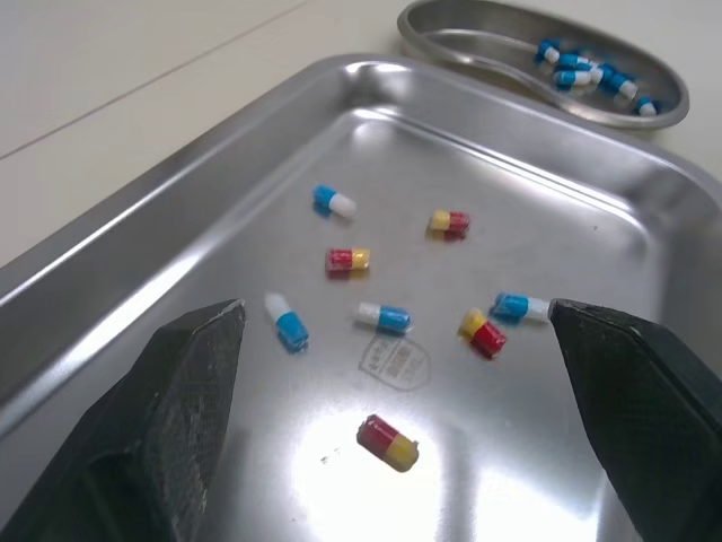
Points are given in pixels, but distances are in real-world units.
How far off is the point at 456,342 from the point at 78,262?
12.5 cm

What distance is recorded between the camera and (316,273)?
6.69 inches

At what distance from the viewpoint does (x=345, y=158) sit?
220 millimetres

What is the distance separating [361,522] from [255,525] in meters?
0.027

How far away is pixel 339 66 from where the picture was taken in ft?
0.745

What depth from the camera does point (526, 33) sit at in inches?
12.86

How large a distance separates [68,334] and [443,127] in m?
0.197

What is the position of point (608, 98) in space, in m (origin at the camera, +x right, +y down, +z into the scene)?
(0.158, -0.110, 0.284)

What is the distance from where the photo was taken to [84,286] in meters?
0.135

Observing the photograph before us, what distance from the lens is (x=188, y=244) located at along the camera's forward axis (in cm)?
16.7

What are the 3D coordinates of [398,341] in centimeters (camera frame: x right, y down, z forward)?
(1.3, 2.5, 15.5)

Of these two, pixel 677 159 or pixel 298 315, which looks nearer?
pixel 298 315

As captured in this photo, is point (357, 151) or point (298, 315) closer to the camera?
point (298, 315)

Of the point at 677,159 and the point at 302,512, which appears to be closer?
the point at 302,512

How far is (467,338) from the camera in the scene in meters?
0.160

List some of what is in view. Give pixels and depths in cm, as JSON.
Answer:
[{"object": "blue-white capsule", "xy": [284, 320], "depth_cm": 14.8}, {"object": "red-yellow capsule", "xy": [387, 439], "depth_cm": 12.8}]

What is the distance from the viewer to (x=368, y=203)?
0.200 metres

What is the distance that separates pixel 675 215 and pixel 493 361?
0.398 ft
